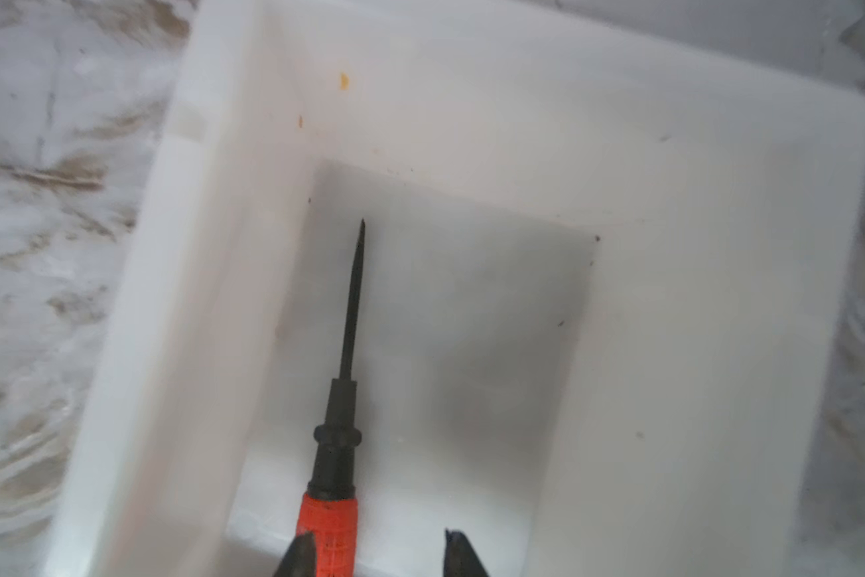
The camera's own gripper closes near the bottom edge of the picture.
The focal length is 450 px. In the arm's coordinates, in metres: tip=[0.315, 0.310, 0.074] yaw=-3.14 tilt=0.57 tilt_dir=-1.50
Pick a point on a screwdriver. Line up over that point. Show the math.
Screwdriver: at (330, 505)
Where the gripper would land: (391, 487)
Error right in the image ≈ -0.018 m
Error up in the image ≈ -0.001 m
Image right, in the arm's axes = (cos(yaw), sin(yaw)) = (cos(-3.14), sin(-3.14)) = (-1.000, -0.002)
Image up, in the arm's axes = (-sin(yaw), cos(yaw)) = (0.002, -1.000)
Move = error right × image right + error up × image up = -0.018 × (-1.000, -0.002) + (-0.001) × (0.002, -1.000) = (0.018, 0.001) m
New position = tip + move = (0.315, 0.310) + (0.018, 0.001) = (0.333, 0.311) m
Length of the move = √(0.018² + 0.001²) = 0.018 m
Lined up to begin with (within 0.02 m)? 0.018 < 0.02, so yes
